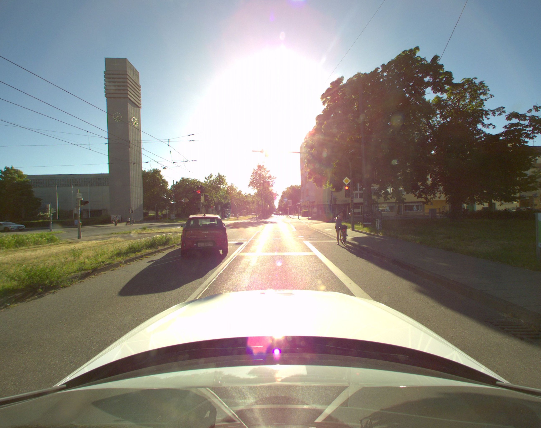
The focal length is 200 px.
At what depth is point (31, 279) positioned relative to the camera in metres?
4.01

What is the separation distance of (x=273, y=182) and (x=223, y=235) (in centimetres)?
4800

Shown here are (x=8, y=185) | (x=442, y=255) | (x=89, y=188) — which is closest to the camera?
(x=442, y=255)

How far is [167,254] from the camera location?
24.7 ft

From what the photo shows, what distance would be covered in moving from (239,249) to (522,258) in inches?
330

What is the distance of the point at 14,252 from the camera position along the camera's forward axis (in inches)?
344

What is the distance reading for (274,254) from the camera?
7362mm

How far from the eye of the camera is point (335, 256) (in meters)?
6.96

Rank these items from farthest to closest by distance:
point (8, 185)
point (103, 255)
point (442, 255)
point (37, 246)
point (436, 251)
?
1. point (8, 185)
2. point (37, 246)
3. point (103, 255)
4. point (436, 251)
5. point (442, 255)

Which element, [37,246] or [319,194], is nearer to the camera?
[37,246]

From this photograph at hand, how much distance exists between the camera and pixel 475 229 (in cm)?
1214

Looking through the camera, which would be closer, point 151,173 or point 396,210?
point 396,210

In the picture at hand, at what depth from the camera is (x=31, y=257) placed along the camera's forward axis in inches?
290

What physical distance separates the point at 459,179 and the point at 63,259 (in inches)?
985

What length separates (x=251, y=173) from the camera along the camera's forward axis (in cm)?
5301

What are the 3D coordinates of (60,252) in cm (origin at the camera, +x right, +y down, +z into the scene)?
(-880, 163, 833)

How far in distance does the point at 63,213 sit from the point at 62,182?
33.5 ft

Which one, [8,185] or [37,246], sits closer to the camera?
[37,246]

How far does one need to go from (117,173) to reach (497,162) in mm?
64513

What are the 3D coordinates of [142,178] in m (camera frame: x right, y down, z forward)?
(-41.60, -10.56, 64.00)

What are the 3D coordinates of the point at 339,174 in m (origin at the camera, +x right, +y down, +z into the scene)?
(5.40, -3.09, 16.68)

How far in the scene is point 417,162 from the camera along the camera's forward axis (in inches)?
533

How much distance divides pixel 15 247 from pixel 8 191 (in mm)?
70458
